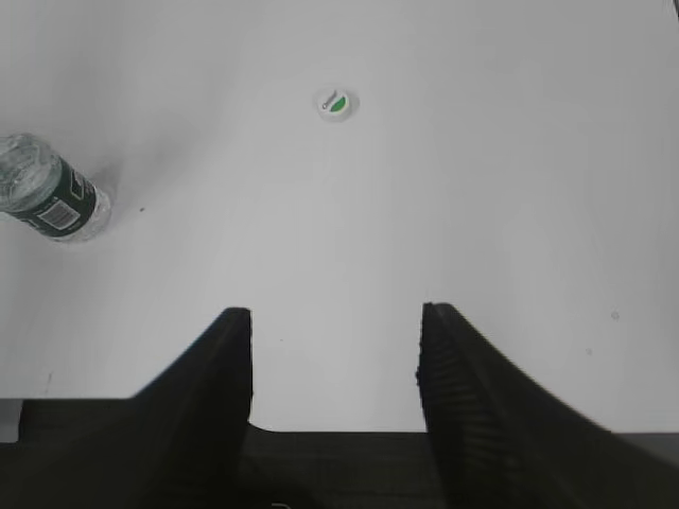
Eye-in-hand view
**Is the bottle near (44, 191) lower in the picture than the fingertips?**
No.

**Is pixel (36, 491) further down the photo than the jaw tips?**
Yes.

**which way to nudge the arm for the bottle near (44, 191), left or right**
Left, judging by the image.

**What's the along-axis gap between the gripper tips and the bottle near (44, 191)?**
About 27.5 cm along the axis.

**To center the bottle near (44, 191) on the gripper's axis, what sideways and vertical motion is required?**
Go 21.3 cm left and 5.9 cm down.

